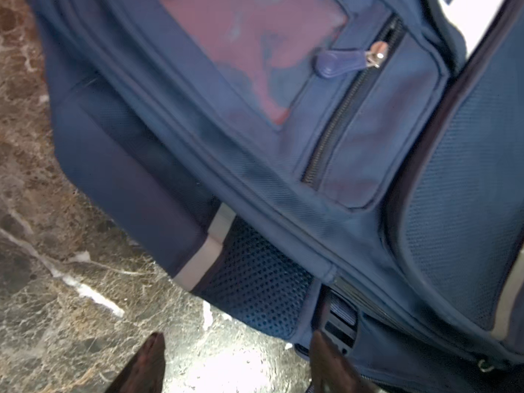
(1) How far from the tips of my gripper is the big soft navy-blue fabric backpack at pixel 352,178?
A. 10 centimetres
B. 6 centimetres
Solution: A.
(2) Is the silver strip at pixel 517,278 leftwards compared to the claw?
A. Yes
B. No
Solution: B.
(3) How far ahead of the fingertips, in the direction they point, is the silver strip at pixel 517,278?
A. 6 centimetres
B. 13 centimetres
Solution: A.
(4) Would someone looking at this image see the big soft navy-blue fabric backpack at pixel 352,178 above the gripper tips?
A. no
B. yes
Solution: B.
